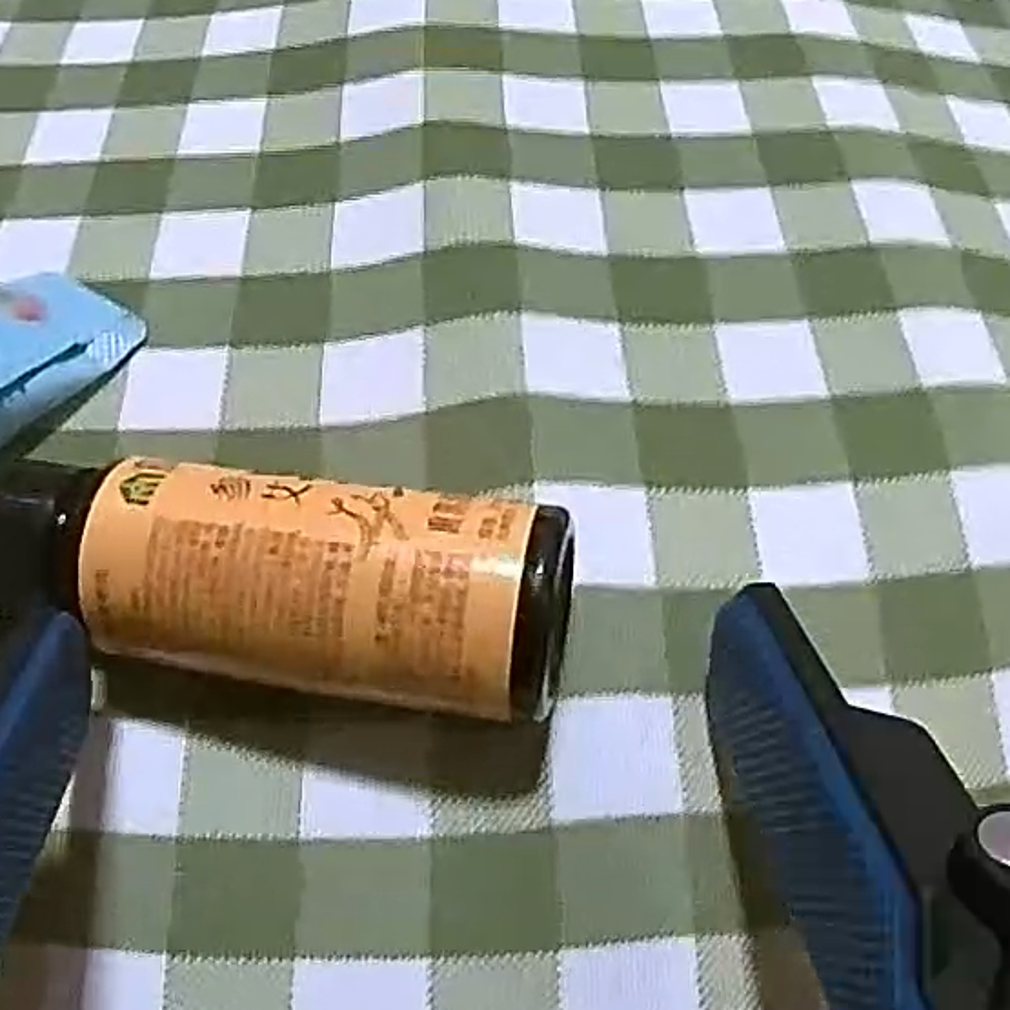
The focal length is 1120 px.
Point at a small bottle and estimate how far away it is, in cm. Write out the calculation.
Position in the image: (406, 597)
Edges: (241, 679), (272, 474)
Size in pixels = √((272 − 241)² + (679 − 474)²) = 207 px
Physical size ≈ 2.2 cm
Distance from the camera = focal length × physical size / size in pixels = 1120 × 2.2 / 207 = 11.9 cm
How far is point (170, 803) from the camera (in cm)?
11.9
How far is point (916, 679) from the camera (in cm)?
12.1
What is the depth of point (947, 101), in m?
0.19
